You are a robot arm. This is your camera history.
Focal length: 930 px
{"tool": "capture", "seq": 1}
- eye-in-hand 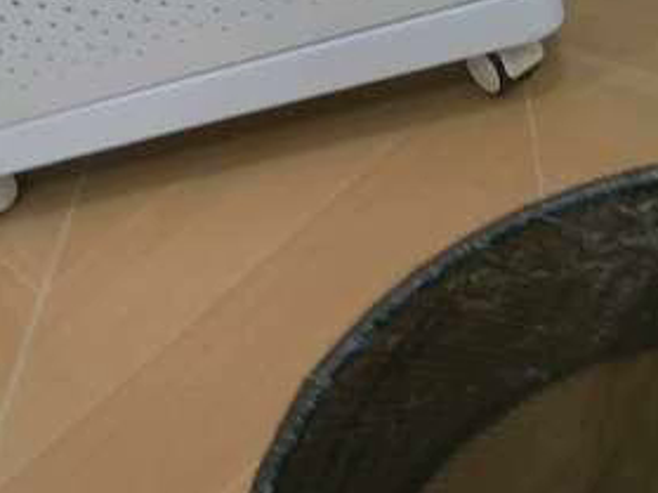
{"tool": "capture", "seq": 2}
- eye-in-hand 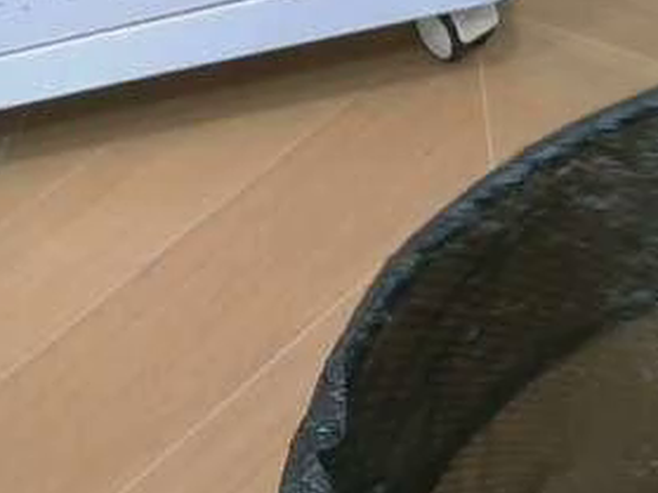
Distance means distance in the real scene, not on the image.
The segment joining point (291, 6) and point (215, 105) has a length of 11.2cm.
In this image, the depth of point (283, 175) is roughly 69.5cm.
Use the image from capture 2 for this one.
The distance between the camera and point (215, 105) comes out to 78.8cm.
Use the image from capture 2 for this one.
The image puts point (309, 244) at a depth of 63.5cm.
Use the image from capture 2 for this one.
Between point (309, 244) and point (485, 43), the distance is 23.5cm.
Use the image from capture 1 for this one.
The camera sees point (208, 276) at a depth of 72.4cm.
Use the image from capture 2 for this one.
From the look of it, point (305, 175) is 68.8cm from the camera.
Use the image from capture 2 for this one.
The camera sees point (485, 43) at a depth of 74.9cm.
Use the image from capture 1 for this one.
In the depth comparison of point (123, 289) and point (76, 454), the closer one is point (76, 454).
